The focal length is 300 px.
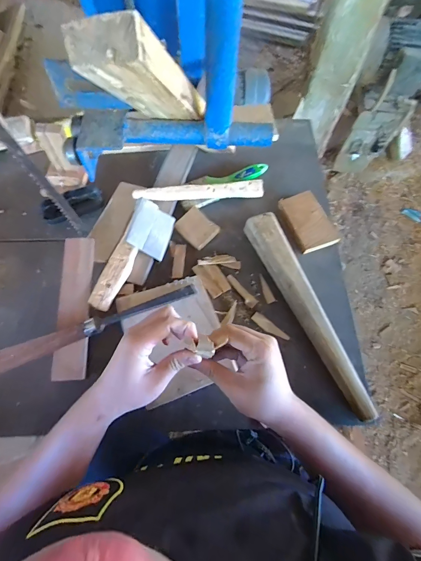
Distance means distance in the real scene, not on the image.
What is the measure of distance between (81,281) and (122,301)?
74mm

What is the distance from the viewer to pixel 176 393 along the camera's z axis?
1.433 ft

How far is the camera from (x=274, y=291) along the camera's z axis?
519 millimetres

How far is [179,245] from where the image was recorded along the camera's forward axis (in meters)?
0.548

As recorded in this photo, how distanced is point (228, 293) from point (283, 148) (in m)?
0.359

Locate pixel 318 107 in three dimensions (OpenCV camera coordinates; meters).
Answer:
(0.389, -0.621, 1.069)

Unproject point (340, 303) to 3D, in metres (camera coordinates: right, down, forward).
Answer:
(0.229, 0.041, 0.526)

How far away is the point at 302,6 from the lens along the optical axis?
1.788 metres

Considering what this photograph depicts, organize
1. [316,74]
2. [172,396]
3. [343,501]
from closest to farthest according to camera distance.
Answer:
[343,501] < [172,396] < [316,74]

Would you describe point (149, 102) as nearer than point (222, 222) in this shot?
Yes

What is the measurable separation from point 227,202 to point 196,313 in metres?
0.239

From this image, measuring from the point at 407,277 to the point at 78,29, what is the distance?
152.0cm

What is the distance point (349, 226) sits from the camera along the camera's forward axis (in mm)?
1440

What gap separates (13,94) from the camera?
1.556 metres

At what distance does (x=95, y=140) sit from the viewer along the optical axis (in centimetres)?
32.4

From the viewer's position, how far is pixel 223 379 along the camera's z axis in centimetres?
33.9

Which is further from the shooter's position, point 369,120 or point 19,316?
point 369,120

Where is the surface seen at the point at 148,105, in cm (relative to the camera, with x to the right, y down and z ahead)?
(-6.1, -17.5, 29.8)

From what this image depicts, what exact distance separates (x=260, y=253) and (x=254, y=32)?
6.280ft

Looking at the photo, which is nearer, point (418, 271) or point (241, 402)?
point (241, 402)

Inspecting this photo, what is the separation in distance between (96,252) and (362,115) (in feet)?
3.928

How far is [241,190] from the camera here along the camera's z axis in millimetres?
583

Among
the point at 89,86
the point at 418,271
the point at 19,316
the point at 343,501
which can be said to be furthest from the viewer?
the point at 418,271
